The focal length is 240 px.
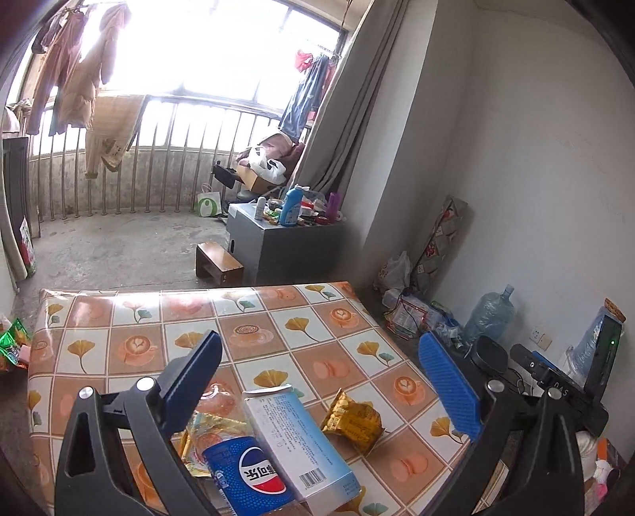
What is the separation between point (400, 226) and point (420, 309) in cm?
55.2

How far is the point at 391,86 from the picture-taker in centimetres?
110.9

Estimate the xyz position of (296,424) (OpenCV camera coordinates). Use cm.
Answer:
(-2.4, 17.6, 23.2)

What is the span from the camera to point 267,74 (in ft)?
6.002

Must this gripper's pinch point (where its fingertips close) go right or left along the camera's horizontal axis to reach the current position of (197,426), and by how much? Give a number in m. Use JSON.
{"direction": "left", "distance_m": 0.138}

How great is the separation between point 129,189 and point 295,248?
65.04 inches

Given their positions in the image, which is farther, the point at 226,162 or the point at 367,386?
the point at 226,162

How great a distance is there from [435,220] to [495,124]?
877 millimetres

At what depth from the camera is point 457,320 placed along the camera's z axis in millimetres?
1528

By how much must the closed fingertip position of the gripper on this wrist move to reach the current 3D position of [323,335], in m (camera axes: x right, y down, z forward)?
(0.011, 0.089, 0.305)

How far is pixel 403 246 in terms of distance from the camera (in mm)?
1660

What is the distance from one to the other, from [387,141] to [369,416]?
133.5 centimetres

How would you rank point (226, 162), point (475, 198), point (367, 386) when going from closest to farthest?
point (367, 386)
point (475, 198)
point (226, 162)

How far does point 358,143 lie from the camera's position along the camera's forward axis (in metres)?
1.364

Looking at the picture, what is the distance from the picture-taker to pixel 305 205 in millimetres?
1343

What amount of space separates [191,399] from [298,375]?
29.3 centimetres

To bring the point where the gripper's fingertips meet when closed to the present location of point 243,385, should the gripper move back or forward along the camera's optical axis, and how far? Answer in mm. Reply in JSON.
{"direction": "forward", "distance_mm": 166}

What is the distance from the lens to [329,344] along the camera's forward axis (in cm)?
41.8

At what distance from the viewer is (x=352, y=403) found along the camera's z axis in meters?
0.285

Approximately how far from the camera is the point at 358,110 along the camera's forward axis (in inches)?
49.43

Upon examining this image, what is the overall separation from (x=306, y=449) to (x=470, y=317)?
1.498m

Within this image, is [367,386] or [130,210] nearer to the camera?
[367,386]

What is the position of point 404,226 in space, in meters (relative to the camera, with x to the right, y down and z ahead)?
(0.579, -0.274, 1.553)

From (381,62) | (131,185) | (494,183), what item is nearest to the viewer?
(381,62)

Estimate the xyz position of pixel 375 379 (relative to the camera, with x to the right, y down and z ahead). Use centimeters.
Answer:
(9.5, 18.6, 36.9)

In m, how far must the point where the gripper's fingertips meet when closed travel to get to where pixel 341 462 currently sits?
0.194

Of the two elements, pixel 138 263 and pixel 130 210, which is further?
pixel 130 210
